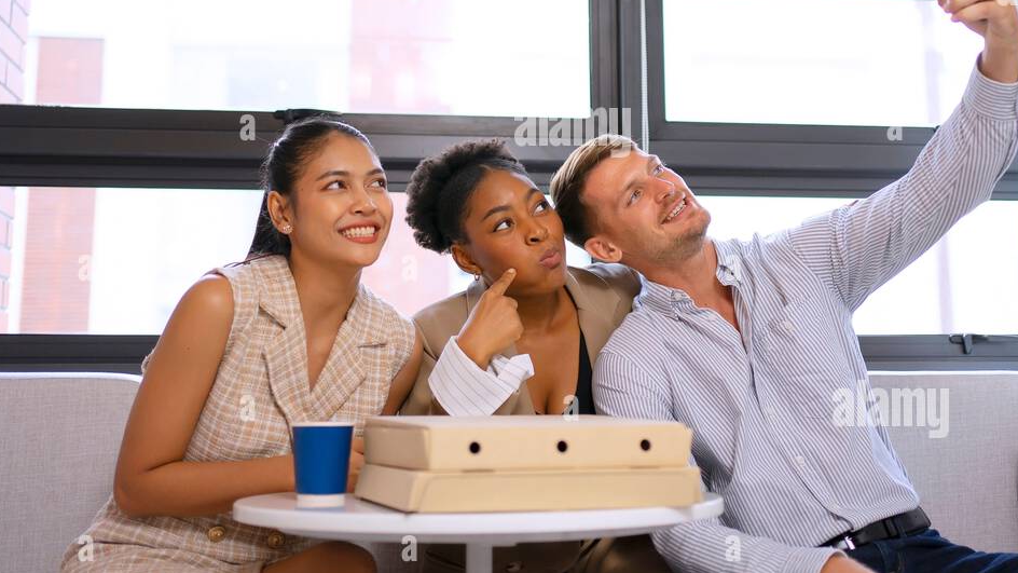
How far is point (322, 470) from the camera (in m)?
1.359
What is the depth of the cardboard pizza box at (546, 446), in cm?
130.8
